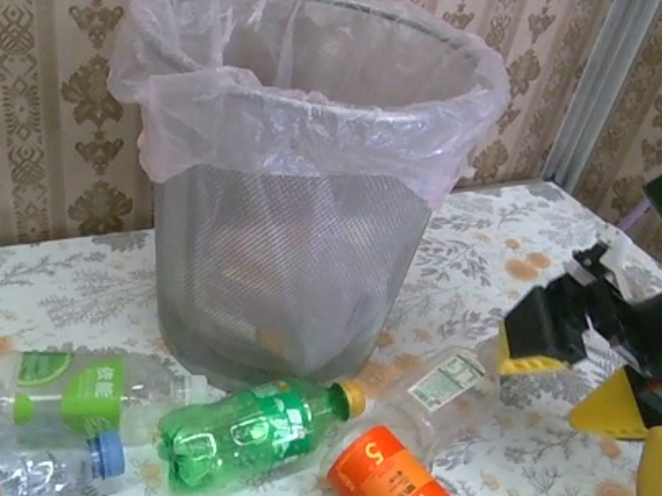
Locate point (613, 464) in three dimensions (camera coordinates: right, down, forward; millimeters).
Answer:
(242, 186, 562)

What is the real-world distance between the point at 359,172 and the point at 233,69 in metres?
0.10

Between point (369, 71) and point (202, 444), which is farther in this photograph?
point (369, 71)

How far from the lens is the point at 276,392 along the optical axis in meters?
0.47

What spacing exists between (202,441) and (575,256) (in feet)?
1.06

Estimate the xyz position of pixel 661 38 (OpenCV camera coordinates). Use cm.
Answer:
(44.6, -28.4, 87.1)

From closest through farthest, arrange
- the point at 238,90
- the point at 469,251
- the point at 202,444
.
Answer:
1. the point at 238,90
2. the point at 202,444
3. the point at 469,251

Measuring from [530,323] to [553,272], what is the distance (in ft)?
1.17

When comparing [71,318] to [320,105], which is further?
[71,318]

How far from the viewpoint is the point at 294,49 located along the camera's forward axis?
0.58 meters

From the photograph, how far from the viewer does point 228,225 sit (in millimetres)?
425

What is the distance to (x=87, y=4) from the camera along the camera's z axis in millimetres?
552

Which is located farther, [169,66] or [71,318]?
[71,318]

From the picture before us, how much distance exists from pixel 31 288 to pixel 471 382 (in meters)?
0.41

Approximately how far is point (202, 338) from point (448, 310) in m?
0.28

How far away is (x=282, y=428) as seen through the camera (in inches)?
18.02

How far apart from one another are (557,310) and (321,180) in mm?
195

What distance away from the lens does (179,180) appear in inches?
16.57

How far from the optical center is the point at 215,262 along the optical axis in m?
0.46

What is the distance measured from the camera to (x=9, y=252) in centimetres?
62.7

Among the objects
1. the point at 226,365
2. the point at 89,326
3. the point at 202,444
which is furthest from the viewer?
the point at 89,326

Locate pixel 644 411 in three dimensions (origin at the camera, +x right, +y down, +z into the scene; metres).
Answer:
(0.232, 0.121, 0.485)

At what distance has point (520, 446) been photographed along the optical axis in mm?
558
